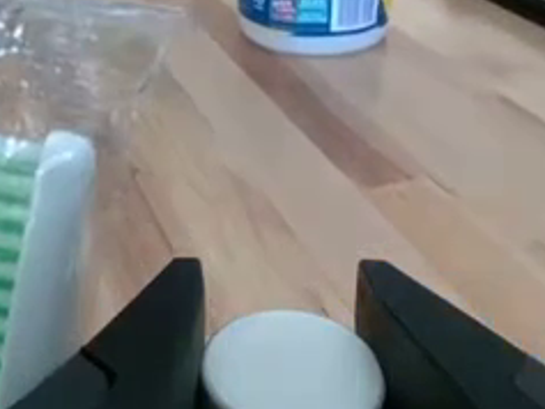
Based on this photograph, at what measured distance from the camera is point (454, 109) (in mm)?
444

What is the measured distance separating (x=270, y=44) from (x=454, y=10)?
16.3 cm

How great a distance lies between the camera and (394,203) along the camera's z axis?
36.5cm

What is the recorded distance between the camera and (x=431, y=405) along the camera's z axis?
0.077 metres

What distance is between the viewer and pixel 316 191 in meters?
0.370

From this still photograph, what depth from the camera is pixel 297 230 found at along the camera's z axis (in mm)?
343

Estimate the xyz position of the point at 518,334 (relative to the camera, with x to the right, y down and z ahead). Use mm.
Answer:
(92, 49, 295)

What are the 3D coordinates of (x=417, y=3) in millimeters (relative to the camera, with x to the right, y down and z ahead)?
(112, -158, 589)

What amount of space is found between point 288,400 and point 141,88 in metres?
0.378

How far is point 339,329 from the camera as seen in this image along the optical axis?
3.81 inches

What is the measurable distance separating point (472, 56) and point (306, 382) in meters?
0.454

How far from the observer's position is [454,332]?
8.3 cm

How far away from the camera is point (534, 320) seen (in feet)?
0.993

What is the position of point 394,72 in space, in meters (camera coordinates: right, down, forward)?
(0.077, -0.085, 0.484)

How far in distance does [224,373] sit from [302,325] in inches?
0.52

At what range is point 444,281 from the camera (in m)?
0.318
